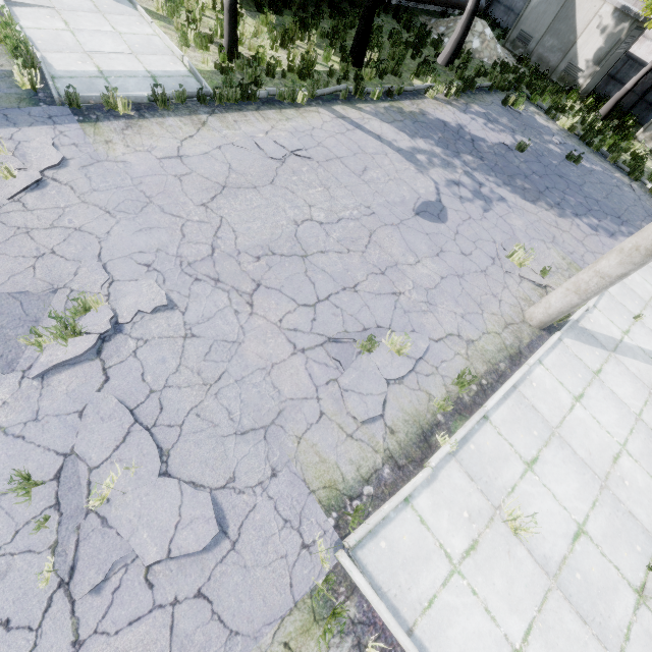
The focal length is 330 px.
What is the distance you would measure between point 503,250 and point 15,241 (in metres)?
9.30

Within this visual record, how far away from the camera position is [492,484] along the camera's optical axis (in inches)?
185

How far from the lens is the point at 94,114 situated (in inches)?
251

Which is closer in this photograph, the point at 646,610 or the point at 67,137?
the point at 646,610

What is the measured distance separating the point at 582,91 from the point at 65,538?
2602 centimetres

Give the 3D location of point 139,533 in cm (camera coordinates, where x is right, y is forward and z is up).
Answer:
(-190, 332, -211)

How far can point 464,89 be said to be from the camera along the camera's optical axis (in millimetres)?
13008

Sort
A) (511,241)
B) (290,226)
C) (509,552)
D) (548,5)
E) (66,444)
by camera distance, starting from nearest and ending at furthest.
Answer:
1. (66,444)
2. (509,552)
3. (290,226)
4. (511,241)
5. (548,5)

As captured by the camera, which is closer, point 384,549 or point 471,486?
point 384,549

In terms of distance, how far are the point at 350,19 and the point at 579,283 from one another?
13798mm

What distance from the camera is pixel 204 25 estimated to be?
9703 mm

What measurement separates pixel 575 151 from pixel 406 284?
11.2m

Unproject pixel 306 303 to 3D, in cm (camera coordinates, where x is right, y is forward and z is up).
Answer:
(-33, 545, 38)

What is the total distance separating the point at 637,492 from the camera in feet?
17.5

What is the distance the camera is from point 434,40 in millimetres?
14898

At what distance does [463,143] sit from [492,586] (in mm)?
11478

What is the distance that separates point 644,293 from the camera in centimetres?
879

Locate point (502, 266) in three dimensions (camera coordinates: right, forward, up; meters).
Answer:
(4.12, 7.60, 1.39)

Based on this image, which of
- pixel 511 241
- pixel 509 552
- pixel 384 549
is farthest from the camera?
pixel 511 241

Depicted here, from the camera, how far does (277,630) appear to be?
3.26 m

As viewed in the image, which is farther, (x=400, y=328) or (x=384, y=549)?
(x=400, y=328)

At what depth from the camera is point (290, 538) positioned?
3684mm

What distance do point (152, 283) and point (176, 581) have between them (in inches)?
144
